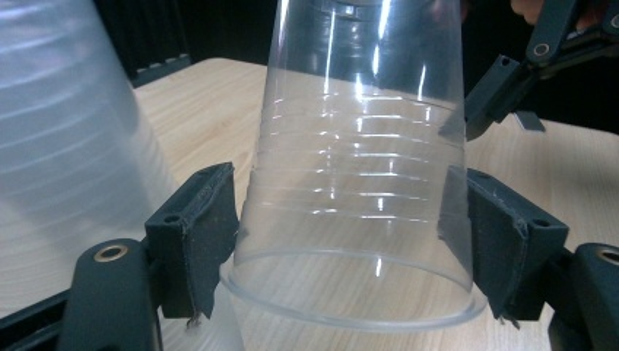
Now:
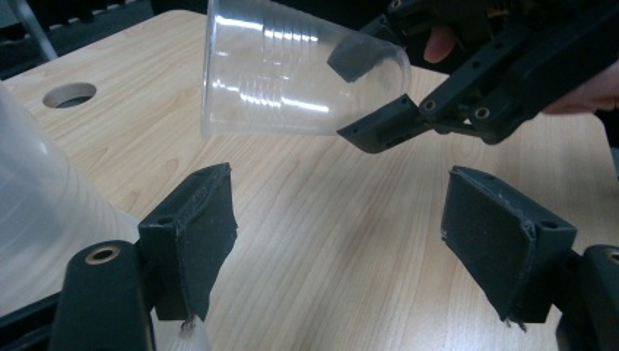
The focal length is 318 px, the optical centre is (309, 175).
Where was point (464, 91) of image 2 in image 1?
moved
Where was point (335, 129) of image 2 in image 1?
moved
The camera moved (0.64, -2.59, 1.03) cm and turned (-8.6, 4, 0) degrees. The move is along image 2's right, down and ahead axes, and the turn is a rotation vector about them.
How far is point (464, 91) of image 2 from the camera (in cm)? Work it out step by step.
Same point in image 1: it moved, so can't triangulate
Depth by eye ≈ 12.9 cm
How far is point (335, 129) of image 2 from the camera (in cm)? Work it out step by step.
Same point in image 1: it moved, so can't triangulate
Depth by eye ≈ 16.1 cm
